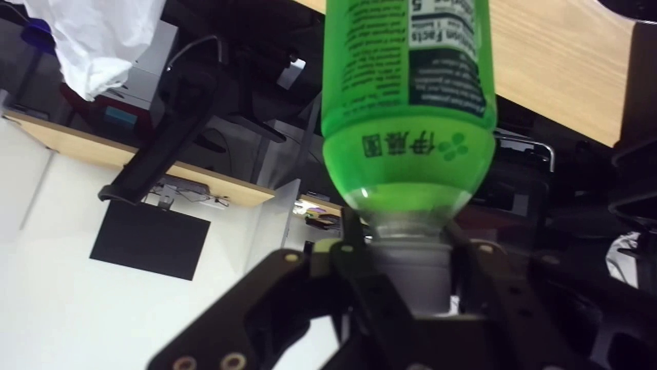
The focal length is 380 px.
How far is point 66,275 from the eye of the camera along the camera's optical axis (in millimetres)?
2104

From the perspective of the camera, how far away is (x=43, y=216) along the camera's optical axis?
6.808 feet

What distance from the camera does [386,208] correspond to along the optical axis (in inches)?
5.60

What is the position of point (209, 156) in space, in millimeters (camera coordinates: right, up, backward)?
(-741, 186, -2350)

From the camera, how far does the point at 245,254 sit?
99.16 inches

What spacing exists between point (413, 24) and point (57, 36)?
0.618 meters

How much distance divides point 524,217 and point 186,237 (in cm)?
180.6

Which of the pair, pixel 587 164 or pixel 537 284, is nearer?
pixel 537 284

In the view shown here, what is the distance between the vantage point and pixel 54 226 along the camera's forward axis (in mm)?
2092

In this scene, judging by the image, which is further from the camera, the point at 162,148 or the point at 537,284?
the point at 162,148

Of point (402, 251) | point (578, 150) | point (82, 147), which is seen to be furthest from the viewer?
point (578, 150)

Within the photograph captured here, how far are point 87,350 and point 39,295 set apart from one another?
39.9 cm

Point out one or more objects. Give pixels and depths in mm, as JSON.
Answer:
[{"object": "bottle", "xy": [405, 92], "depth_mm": 135}]

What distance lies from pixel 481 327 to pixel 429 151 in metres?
0.063

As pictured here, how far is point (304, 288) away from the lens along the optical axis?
11.7 centimetres

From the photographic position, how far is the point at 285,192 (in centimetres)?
218.0

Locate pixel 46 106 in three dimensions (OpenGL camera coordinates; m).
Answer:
(-1.378, 0.392, -1.847)

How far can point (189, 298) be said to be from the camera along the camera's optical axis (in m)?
2.357
